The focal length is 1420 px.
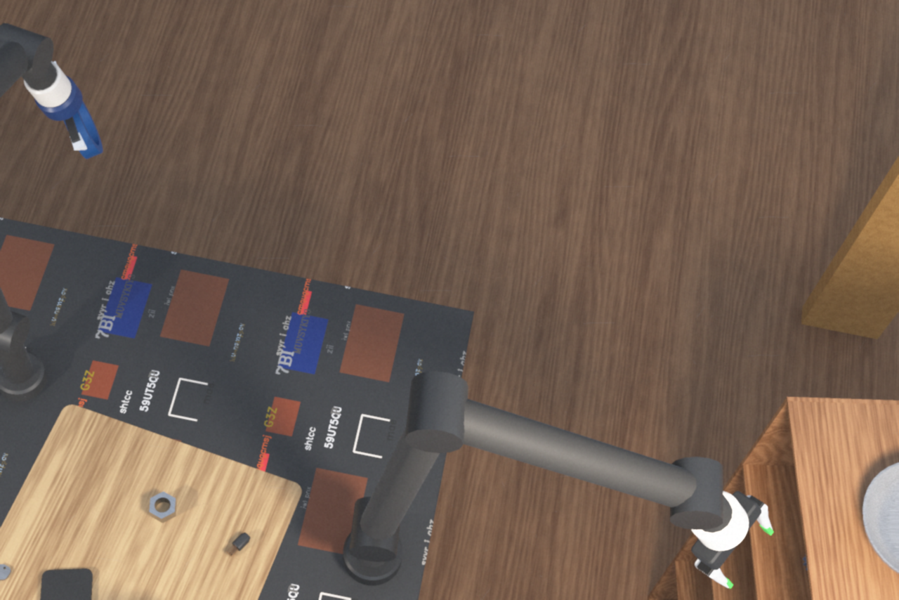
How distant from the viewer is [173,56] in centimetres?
361.9

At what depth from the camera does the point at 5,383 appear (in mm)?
2244

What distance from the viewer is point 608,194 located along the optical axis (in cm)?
352.9

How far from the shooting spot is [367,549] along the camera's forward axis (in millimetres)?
2048

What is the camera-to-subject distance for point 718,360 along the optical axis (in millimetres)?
3333

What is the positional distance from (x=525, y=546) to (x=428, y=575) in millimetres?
221

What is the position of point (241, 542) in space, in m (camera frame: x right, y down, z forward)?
(-0.317, 0.369, 2.173)

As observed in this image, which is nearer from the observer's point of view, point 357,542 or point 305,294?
point 357,542

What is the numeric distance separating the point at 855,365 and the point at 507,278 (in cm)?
84.6

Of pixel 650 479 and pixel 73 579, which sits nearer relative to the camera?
pixel 650 479

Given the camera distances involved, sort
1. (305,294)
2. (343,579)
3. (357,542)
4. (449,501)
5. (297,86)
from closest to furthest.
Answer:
(357,542) → (343,579) → (305,294) → (449,501) → (297,86)

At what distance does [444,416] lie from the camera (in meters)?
1.662

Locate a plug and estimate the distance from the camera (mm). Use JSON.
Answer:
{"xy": [239, 544], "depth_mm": 2171}

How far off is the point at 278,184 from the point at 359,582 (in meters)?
1.502

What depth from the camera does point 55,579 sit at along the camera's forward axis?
83.77 inches

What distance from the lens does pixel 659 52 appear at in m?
3.759

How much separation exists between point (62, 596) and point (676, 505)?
927 mm

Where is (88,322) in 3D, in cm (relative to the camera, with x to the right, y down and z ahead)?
(-59.5, 3.6, 234.5)
